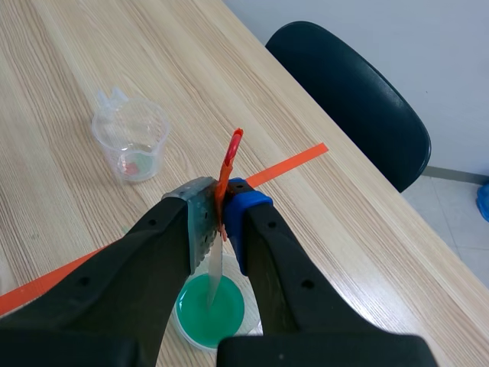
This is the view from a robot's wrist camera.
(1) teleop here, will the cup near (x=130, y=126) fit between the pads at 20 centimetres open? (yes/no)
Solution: yes
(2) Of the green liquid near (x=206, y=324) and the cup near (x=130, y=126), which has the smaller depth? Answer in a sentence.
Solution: The green liquid is in front.
